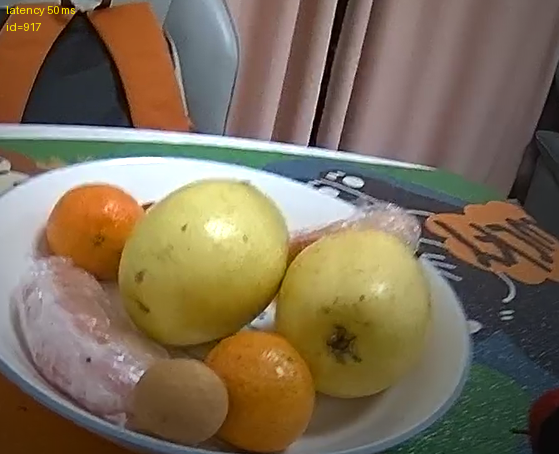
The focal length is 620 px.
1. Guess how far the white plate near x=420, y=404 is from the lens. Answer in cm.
20.3cm.
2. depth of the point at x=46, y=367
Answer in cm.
18.7cm.
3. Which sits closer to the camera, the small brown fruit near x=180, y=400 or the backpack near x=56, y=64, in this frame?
The small brown fruit.
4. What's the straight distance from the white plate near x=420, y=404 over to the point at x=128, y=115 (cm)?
54.3cm.
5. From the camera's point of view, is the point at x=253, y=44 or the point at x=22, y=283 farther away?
The point at x=253, y=44.
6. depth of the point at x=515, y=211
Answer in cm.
52.6cm.
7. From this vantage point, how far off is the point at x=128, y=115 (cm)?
66.7cm.
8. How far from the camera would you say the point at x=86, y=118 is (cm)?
64.8cm.
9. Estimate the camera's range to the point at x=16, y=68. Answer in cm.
63.8cm.
